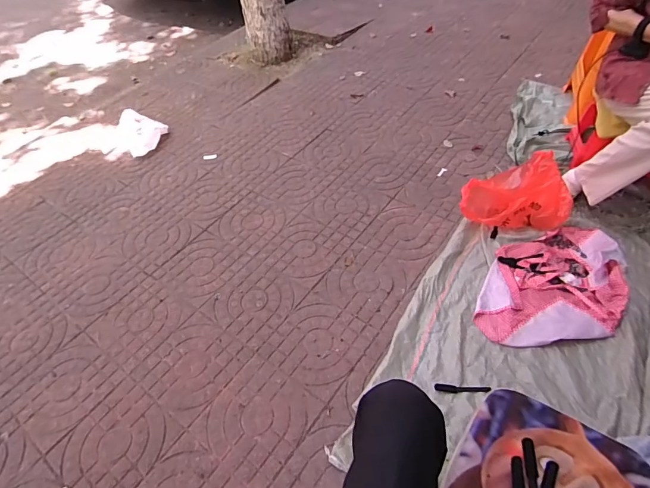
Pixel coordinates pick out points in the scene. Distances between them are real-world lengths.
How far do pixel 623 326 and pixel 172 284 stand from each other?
1355mm

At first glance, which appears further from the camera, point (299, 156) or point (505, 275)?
point (299, 156)

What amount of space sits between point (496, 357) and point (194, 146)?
150.2 centimetres

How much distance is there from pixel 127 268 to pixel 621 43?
1749 mm

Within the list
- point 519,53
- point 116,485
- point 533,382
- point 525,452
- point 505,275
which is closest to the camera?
point 525,452

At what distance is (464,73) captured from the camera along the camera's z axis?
2063mm

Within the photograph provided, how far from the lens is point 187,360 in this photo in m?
1.098

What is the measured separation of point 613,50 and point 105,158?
2024 millimetres

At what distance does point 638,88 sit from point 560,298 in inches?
25.15

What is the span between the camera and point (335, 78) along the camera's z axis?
211.6cm

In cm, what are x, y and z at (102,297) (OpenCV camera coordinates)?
(-73.6, 17.8, 128.2)

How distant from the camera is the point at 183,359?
1.102m

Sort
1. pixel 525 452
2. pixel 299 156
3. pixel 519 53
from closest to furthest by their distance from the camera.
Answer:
pixel 525 452, pixel 299 156, pixel 519 53

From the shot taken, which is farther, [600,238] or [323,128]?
[323,128]

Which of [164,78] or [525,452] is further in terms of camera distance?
[164,78]

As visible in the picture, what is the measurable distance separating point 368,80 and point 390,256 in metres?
1.203

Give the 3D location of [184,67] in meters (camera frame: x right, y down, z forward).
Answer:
(-0.859, -1.081, 2.374)

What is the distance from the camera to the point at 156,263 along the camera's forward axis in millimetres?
1357

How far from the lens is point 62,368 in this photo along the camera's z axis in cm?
112.6

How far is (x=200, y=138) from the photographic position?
182.4 cm

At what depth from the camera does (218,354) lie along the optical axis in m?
1.098

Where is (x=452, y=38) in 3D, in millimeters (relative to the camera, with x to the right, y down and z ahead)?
(773, -1245, 2347)

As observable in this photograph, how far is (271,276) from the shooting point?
1.266 metres
